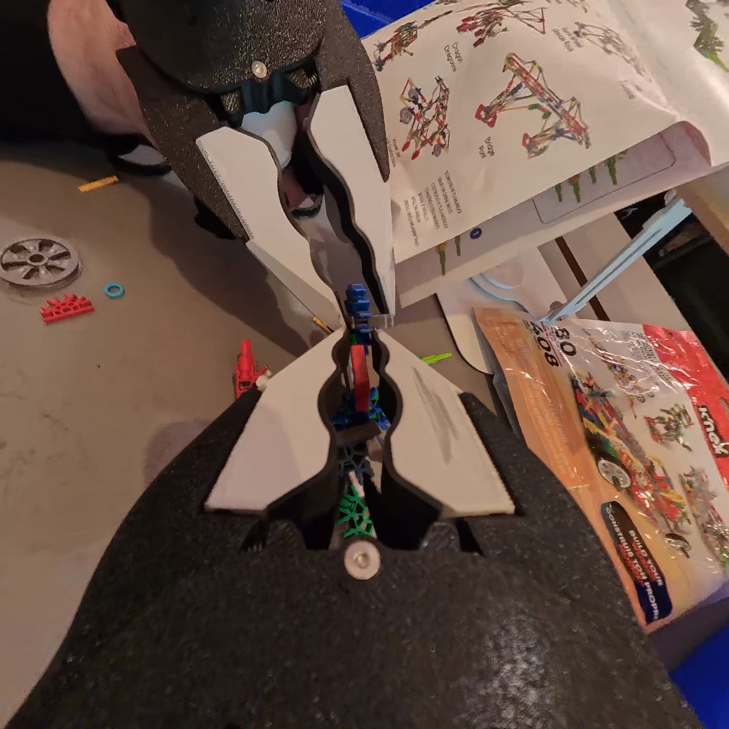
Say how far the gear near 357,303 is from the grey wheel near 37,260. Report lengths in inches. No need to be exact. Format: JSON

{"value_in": 8}

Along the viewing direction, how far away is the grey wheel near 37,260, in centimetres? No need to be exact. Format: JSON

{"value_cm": 18}

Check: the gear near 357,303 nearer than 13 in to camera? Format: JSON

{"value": true}

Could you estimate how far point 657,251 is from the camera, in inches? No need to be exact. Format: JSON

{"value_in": 56}

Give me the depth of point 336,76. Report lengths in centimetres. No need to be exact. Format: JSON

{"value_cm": 13}

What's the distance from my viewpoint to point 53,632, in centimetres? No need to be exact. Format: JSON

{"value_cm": 13}

